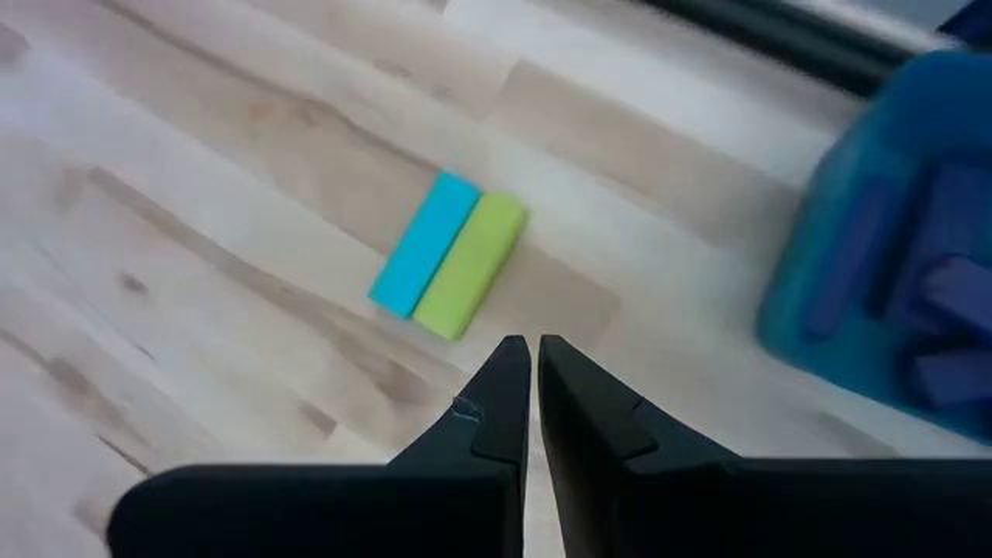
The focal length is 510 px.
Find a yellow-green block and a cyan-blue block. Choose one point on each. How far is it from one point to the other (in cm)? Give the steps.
Yellow-green block: at (470, 265), depth ≈ 25.1 cm
Cyan-blue block: at (425, 245), depth ≈ 25.6 cm
Offset in the image plane ≈ 2.5 cm
Depth offset = 25.6 − 25.1 = 0.5 cm
Straight-line distance = √(offset in the image plane² + depth offset²) = √(2.5² + 0.5²) = 2.5 cm
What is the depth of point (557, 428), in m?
0.088
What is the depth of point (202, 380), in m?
0.284
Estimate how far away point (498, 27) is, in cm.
27.9
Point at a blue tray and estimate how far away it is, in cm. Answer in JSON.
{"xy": [898, 279], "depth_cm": 21.8}
